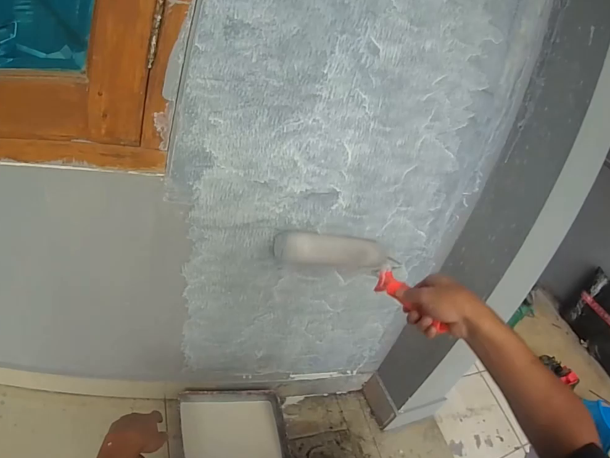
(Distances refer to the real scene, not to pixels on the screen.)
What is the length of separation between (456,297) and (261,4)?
47.1 centimetres

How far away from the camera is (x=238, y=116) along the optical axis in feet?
1.847

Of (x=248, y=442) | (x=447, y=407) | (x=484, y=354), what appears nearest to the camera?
(x=484, y=354)

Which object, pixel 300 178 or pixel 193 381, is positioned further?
pixel 193 381

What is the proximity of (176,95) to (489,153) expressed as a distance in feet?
2.115

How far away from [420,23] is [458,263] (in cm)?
55.2

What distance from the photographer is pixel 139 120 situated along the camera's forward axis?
51.6 centimetres

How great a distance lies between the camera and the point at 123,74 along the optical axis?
1.542ft

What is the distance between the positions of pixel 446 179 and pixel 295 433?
2.517ft

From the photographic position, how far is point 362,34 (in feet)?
1.760

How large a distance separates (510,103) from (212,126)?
1.987 ft

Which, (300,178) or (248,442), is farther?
(248,442)

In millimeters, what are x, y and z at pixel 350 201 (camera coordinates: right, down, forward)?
(87, -51, 721)

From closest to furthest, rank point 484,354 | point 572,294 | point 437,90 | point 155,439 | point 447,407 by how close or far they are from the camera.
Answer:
point 484,354
point 155,439
point 437,90
point 447,407
point 572,294

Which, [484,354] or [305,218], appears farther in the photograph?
[305,218]

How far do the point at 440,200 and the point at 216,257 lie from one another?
1.595ft

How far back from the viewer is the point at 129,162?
0.553 m

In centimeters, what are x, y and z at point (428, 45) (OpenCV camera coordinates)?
(22.0, -31.1, 57.4)

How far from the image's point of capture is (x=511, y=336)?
39.8 cm

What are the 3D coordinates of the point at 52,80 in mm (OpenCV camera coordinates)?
(-359, -217, 428)

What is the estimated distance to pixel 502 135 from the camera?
73.0 centimetres

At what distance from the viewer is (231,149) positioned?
0.592 metres

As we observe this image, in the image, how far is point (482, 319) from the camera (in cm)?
41.2
